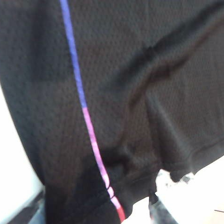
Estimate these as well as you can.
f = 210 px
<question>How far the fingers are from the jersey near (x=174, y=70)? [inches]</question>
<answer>4.2</answer>
